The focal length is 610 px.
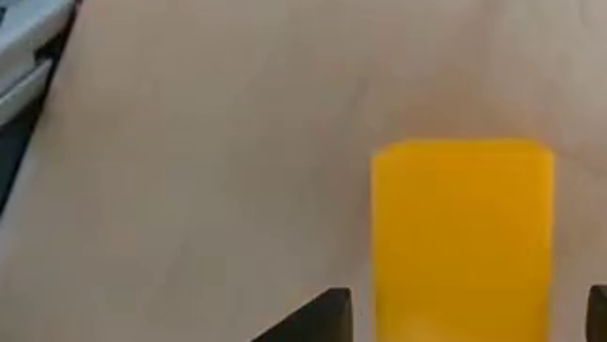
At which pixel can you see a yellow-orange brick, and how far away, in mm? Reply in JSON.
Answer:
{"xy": [463, 301], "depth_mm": 100}

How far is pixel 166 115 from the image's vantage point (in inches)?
5.84

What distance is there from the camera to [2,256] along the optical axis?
165 mm

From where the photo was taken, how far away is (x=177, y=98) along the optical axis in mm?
147

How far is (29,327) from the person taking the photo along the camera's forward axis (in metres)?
0.165

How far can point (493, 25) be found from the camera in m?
0.124

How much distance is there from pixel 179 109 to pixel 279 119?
0.024 m

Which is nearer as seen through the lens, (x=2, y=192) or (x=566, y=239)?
(x=566, y=239)

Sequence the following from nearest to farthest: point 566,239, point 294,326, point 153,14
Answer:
point 294,326
point 566,239
point 153,14

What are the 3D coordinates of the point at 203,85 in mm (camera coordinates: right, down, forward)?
(-22, -19, 145)

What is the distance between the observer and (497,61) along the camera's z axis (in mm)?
125

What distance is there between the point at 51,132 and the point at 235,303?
0.060 metres

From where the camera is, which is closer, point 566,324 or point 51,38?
point 566,324

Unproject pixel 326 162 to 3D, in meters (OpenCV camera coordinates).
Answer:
(0.006, -0.002, 0.138)

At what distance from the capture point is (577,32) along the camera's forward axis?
119mm

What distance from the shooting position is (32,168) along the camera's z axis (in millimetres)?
160

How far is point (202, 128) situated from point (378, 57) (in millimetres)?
44

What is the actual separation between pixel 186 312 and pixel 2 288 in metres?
0.050
